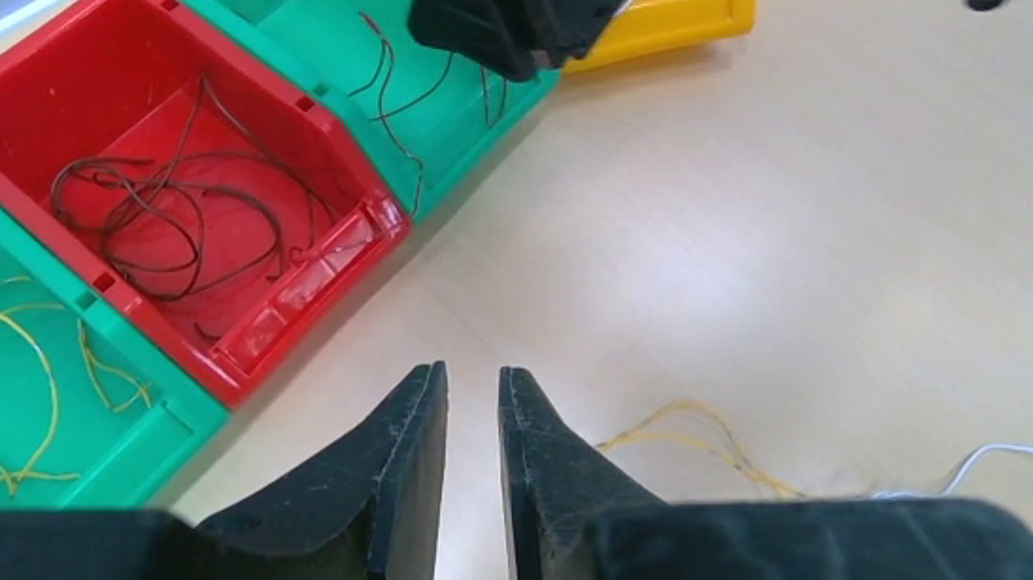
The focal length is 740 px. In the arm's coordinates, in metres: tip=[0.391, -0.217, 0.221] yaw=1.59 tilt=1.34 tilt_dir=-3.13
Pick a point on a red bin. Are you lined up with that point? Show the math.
Red bin: pixel (4, 99)
Where the gripper would land if lowered vertically: (477, 530)
Error right in the image ≈ -0.214 m
Error up in the image ≈ 0.175 m
Image right, in the arm's axes = (cos(yaw), sin(yaw)) = (cos(1.59), sin(1.59)) = (-0.019, 1.000)
Image up, in the arm's axes = (-sin(yaw), cos(yaw)) = (-1.000, -0.019)
Move = error right × image right + error up × image up = -0.214 × (-0.019, 1.000) + 0.175 × (-1.000, -0.019) = (-0.171, -0.217) m
Goal = tip + move = (0.391, -0.217) + (-0.171, -0.217) = (0.220, -0.434) m
Distance to move = √((-0.171)² + (-0.217)²) = 0.276 m
Lined up (within 0.02 m)? 0.276 ≥ 0.02, so no
